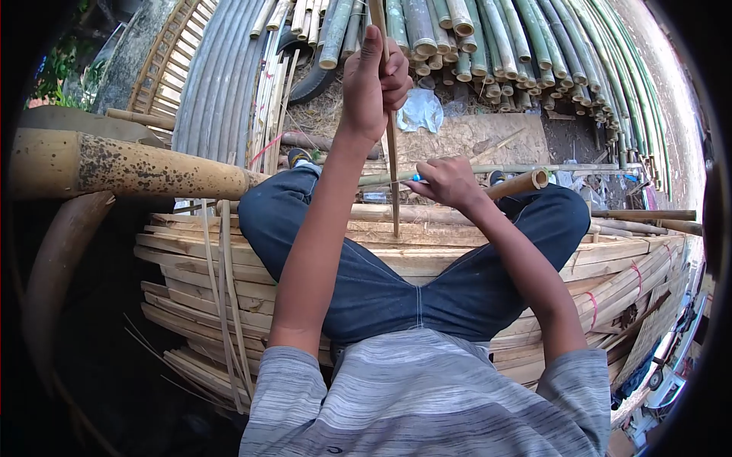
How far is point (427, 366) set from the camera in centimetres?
29.5

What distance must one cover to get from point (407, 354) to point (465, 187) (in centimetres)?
28.5

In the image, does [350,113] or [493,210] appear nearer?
[350,113]

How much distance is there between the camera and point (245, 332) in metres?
0.645

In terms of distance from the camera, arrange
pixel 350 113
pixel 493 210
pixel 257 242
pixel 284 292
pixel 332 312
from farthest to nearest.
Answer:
pixel 332 312 → pixel 257 242 → pixel 493 210 → pixel 284 292 → pixel 350 113

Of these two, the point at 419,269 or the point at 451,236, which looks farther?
the point at 451,236

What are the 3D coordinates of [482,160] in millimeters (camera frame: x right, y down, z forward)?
(721, -377, 1256)

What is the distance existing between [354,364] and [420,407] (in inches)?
5.21

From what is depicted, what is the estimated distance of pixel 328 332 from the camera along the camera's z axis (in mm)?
443

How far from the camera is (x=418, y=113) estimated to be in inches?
49.26

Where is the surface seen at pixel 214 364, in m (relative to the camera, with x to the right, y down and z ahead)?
(-0.687, 0.655, 0.765)

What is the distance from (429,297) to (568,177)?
1633 millimetres

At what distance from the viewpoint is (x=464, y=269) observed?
430 mm

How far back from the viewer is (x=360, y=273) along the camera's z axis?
432mm

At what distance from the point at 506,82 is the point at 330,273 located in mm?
1327

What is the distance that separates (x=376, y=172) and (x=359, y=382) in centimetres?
115.2

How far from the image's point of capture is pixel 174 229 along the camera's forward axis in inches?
28.81

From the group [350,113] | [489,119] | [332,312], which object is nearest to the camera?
[350,113]

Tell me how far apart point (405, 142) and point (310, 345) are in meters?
1.240

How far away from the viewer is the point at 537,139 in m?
1.250

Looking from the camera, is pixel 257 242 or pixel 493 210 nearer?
pixel 493 210

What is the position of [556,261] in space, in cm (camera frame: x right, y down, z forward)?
(36.4, 7.5, 32.6)

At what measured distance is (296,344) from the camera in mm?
260
